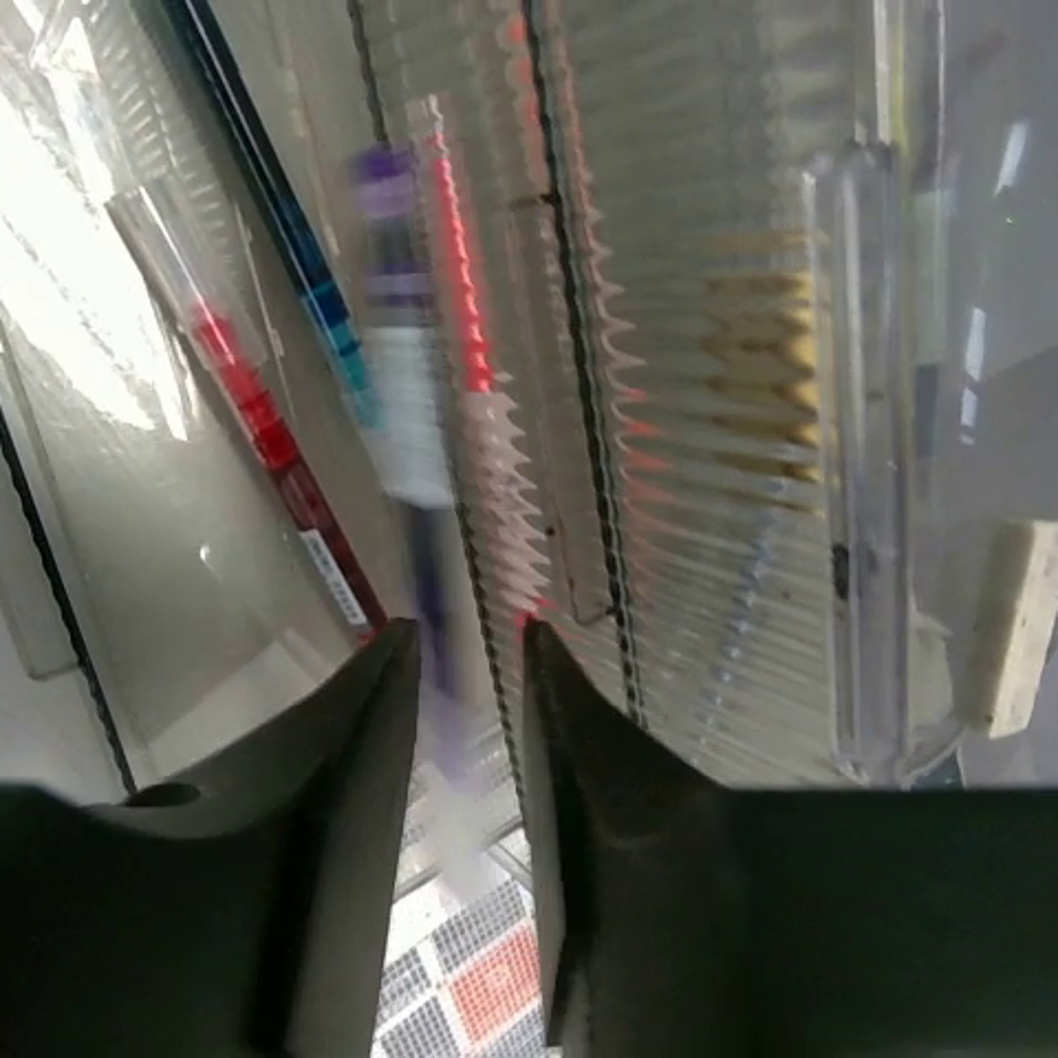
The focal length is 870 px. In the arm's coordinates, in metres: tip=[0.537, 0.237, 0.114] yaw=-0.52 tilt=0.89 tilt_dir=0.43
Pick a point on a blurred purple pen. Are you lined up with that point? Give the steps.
Blurred purple pen: at (402, 397)
Going straight down, the gripper lands at: (275, 544)
Gap right in the image ≈ 0.019 m
Gap up in the image ≈ 0.039 m
Image right, in the arm's axes = (cos(yaw), sin(yaw)) = (cos(-0.52), sin(-0.52)) = (0.868, -0.497)
Image up, in the arm's axes = (-sin(yaw), cos(yaw)) = (0.497, 0.868)
Move = gap right × image right + gap up × image up = 0.019 × (0.868, -0.497) + 0.039 × (0.497, 0.868) = (0.036, 0.024) m
Goal = tip + move = (0.537, 0.237) + (0.036, 0.024) = (0.573, 0.261) m
Distance to move = √(0.036² + 0.024²) = 0.043 m
Lined up (within 0.02 m)? 0.043 ≥ 0.02, so no
